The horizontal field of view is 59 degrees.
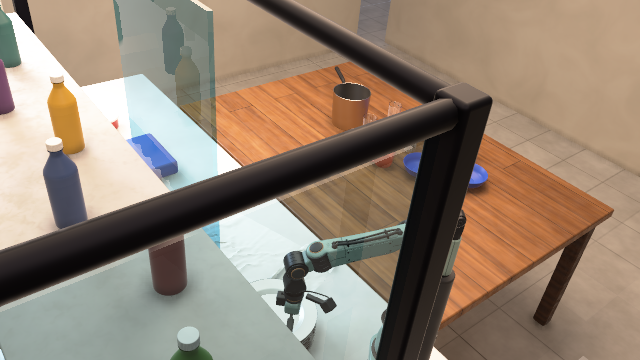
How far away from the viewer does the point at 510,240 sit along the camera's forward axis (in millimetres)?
2284

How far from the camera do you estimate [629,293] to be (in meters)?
3.16

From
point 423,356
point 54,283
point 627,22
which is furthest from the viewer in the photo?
point 627,22

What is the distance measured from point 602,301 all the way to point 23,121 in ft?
9.58

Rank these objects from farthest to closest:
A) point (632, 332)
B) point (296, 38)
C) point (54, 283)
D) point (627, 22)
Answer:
point (296, 38) > point (627, 22) > point (632, 332) > point (54, 283)

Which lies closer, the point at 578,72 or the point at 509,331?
the point at 509,331

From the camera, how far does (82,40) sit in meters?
3.95

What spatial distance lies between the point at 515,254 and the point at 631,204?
2.12 meters

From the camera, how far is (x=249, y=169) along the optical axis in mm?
478

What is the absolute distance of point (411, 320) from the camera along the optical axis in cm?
79.9

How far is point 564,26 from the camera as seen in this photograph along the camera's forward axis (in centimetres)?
423.2

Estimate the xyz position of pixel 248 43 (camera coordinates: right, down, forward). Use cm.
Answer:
(-60.7, -115.9, 482.8)

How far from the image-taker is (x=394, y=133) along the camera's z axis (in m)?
0.56

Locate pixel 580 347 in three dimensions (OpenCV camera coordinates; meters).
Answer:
(1.294, 0.832, 2.826)

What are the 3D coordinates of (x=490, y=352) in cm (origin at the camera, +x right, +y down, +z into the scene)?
(82.6, 83.6, 275.6)

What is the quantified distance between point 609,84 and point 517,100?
789 mm

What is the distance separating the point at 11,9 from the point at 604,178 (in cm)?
415.0

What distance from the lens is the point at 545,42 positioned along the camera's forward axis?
172.97 inches

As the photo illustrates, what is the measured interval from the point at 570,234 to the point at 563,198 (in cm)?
25.4

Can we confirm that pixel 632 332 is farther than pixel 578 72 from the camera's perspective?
No

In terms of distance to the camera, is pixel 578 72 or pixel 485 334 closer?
pixel 485 334

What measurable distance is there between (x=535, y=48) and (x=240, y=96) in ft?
8.58

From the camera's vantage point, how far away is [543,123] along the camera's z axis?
4629 millimetres
